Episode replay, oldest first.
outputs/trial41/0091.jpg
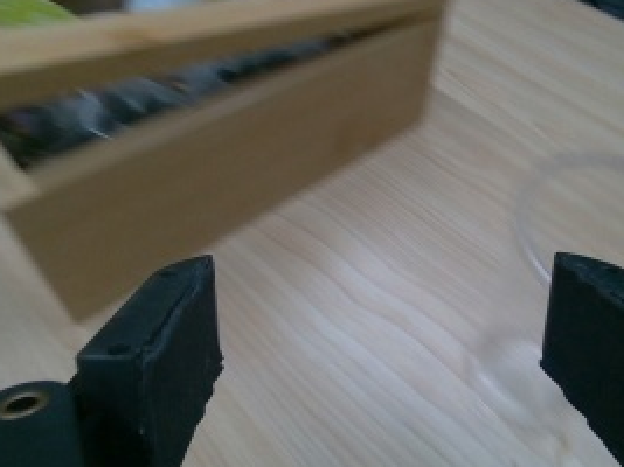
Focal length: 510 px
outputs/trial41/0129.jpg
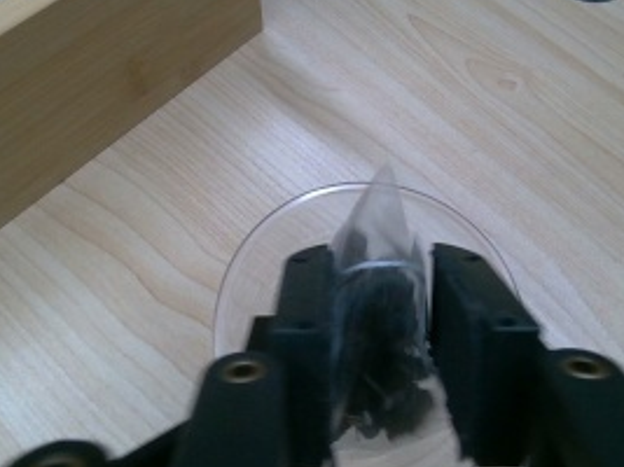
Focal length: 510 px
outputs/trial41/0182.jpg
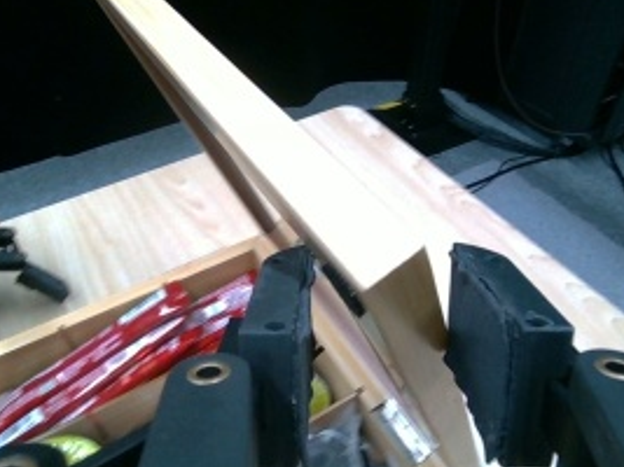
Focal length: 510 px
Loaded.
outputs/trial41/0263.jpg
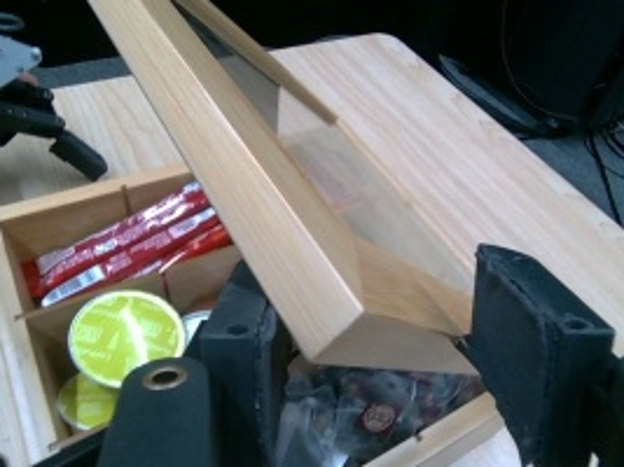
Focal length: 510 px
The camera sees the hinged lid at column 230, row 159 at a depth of 91 mm.
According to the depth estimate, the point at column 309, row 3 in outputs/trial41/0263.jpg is 1491 mm from the camera.
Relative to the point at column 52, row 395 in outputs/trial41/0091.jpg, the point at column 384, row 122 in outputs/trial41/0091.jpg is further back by 228 mm.
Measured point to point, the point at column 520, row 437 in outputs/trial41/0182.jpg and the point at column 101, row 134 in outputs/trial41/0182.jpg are 1449 mm apart.
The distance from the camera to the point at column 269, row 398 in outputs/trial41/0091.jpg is 204 mm.
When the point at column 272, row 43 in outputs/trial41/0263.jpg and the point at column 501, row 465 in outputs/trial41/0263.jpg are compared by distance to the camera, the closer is the point at column 501, row 465 in outputs/trial41/0263.jpg.
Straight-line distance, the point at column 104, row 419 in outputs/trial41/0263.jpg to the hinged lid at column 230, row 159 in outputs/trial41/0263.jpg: 199 mm.
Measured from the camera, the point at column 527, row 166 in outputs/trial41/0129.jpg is 233 mm away.
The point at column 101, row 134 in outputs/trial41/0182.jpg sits 1369 mm from the camera.
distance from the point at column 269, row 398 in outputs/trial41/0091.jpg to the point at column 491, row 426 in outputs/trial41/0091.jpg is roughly 90 mm
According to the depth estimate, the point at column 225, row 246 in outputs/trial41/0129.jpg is 215 mm from the camera.
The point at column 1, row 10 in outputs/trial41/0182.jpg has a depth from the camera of 1094 mm.
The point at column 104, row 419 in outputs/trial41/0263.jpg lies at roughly 241 mm from the camera.
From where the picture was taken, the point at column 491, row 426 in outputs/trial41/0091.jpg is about 197 mm away.
